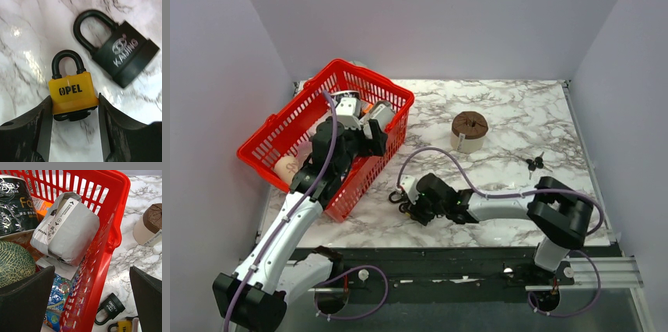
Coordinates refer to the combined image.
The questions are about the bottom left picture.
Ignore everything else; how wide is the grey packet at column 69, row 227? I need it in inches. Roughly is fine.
I'd say 4 in.
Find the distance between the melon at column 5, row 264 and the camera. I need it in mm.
It's roughly 217 mm from the lens.
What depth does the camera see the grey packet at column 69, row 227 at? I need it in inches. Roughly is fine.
10 in from the camera.
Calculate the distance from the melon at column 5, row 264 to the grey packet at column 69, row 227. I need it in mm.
Close to 125 mm.
